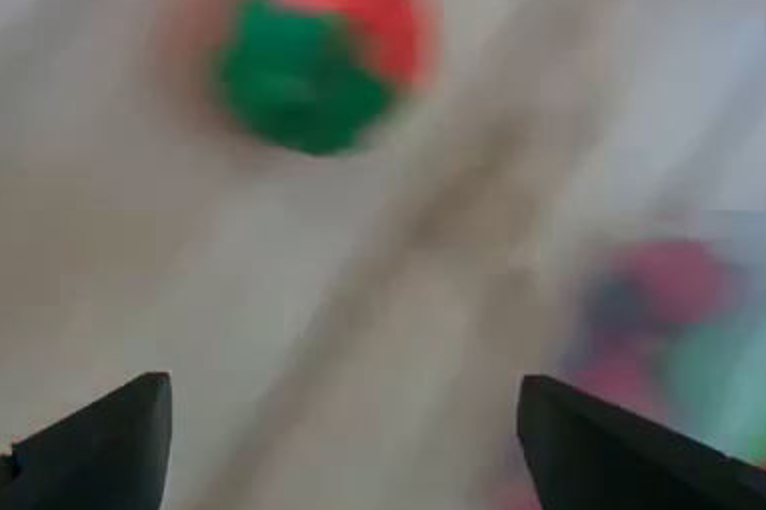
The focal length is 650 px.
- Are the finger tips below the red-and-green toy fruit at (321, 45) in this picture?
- Yes.
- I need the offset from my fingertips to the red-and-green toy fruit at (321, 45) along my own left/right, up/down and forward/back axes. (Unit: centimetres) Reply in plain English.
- Approximately 0.5 centimeters left, 5.7 centimeters up and 2.7 centimeters forward.
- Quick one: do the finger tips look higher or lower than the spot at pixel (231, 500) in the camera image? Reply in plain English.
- In the camera image, the finger tips appear higher than the spot at pixel (231, 500).
